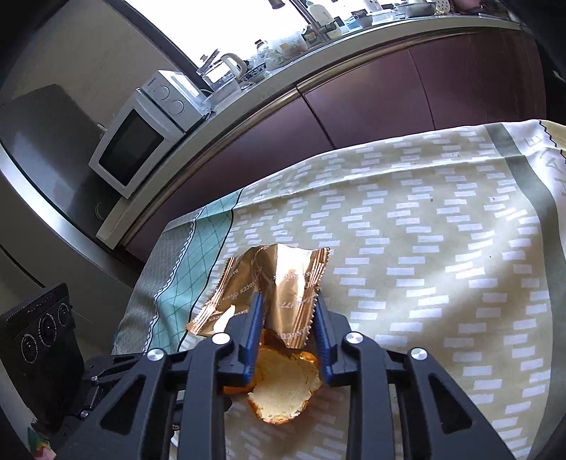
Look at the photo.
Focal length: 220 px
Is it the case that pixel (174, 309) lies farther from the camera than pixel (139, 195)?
No.
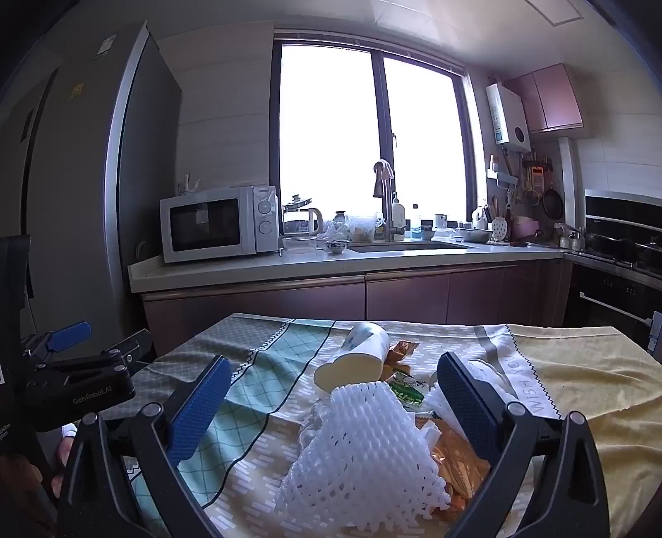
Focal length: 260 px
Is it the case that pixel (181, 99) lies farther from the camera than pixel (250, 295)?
Yes.
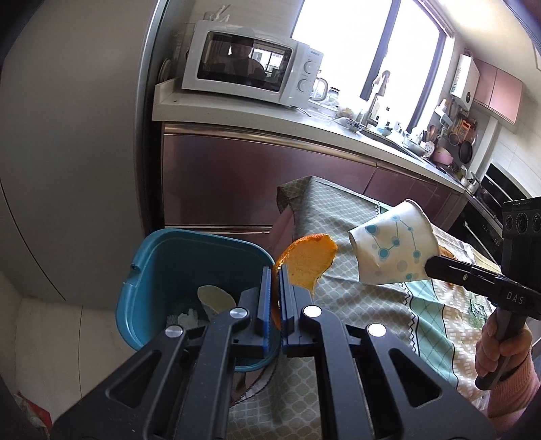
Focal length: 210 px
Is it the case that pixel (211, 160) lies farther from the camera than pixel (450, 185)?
No.
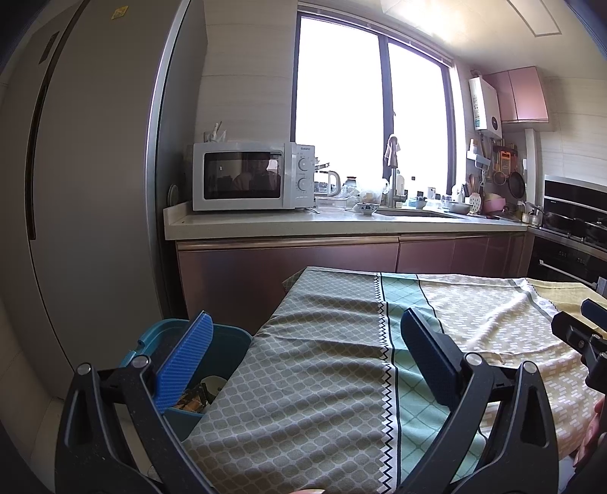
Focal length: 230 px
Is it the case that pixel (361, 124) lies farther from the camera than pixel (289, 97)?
Yes.
